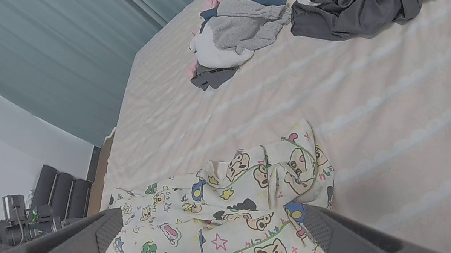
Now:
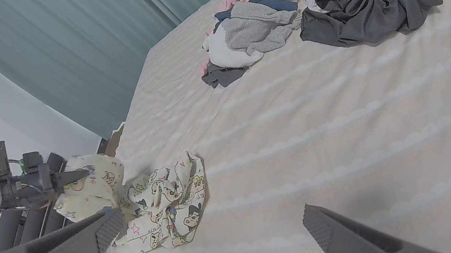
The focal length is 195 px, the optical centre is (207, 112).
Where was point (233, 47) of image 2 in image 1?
[221, 46]
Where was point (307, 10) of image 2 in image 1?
[296, 3]
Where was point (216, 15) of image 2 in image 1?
[202, 14]
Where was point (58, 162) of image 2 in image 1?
[52, 173]
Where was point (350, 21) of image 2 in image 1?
[343, 13]
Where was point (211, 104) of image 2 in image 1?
[202, 108]
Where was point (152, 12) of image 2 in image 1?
[136, 15]
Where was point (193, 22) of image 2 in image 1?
[178, 22]
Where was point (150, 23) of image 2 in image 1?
[135, 26]
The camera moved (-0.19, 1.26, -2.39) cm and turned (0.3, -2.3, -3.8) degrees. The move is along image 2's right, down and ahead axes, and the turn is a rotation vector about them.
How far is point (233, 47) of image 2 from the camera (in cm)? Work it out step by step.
Match in image 1: (221, 46)
Lens distortion: small
Without the rotation = (221, 46) rotated by (-0.3, 2.3, 3.8) degrees = (233, 48)
Disparity in y = 48 − 47 = 1 px, too small to triangulate
Estimated depth ≈ 49.1 cm
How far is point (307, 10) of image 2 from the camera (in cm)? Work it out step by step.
Match in image 1: (296, 3)
Lens distortion: too large to triangulate
Estimated depth ≈ 45.8 cm
